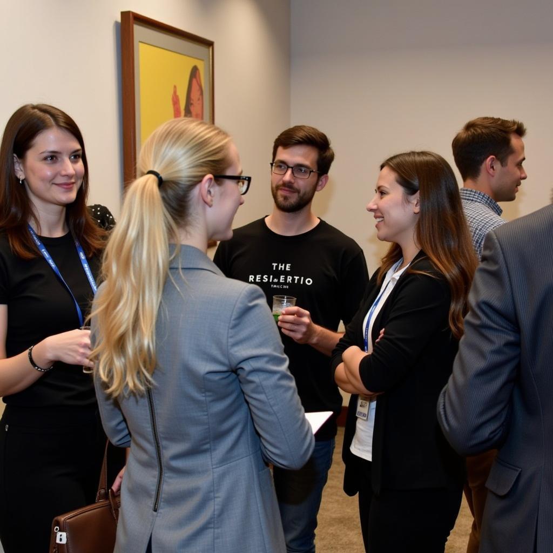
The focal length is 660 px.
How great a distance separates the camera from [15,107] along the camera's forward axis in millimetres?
2488

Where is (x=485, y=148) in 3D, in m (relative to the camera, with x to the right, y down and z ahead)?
(0.98, -0.60, 3.09)

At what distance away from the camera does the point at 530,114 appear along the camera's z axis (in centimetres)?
459

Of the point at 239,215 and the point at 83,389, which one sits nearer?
the point at 83,389

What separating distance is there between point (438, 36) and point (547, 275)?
3.93m

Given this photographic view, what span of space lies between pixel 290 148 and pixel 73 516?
5.11ft

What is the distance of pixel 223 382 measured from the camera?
51.2 inches

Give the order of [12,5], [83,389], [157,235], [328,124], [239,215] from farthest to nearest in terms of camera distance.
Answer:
1. [328,124]
2. [239,215]
3. [12,5]
4. [83,389]
5. [157,235]

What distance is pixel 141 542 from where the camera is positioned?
137 centimetres

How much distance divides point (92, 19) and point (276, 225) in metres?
1.28

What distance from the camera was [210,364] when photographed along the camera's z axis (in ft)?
4.19

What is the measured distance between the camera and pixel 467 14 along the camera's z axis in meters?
4.65

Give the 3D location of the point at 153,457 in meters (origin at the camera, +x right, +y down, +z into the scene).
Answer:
(-0.26, 0.38, 1.38)

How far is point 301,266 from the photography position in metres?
2.49

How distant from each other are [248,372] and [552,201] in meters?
0.72

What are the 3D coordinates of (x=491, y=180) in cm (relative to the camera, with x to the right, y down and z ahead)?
(101, -46, 310)

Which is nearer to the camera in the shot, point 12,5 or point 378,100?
point 12,5

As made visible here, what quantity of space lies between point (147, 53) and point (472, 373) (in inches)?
99.0

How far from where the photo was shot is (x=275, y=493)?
4.83ft

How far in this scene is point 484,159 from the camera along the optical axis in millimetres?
3104

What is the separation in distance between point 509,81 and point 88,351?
3.92m

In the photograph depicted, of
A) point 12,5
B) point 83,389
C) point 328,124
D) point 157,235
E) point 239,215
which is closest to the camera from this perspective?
point 157,235

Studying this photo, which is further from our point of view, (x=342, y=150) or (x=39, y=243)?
(x=342, y=150)
